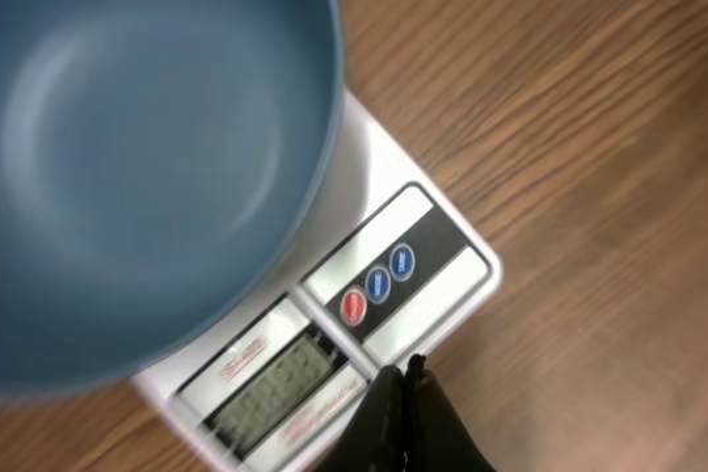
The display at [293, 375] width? roughly 0.021 m
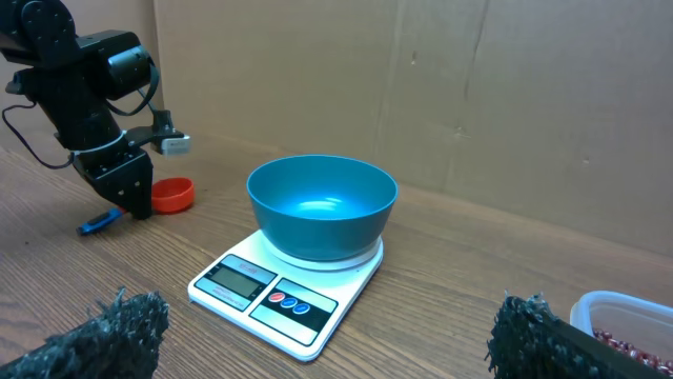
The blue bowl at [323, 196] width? roughly 0.135 m
